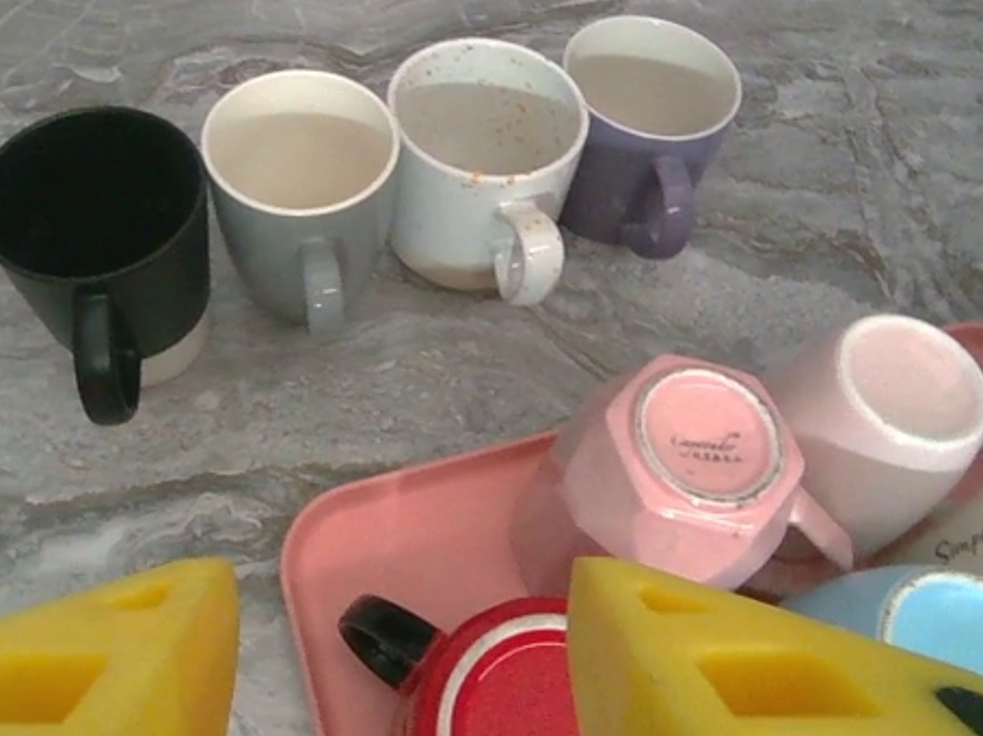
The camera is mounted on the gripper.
**Which way would a fan aimed from the black mug at pixel [89, 203] at the red mug at pixel [489, 717] push the air, right or left as seen by the camera?**
right

**After rotating the picture half a turn, is the black mug at pixel [89, 203] on the left or right of the red mug at pixel [489, 717]?**
right

**Suppose a lens blur is added that grows stronger with distance from the camera. Which of the red mug at pixel [489, 717] or the purple mug at pixel [662, 89] would be less blurred?**
the red mug

**A shout from the camera bounces off each object. Which of the purple mug at pixel [662, 89] or the red mug at pixel [489, 717] sends its echo back quicker?**
the red mug

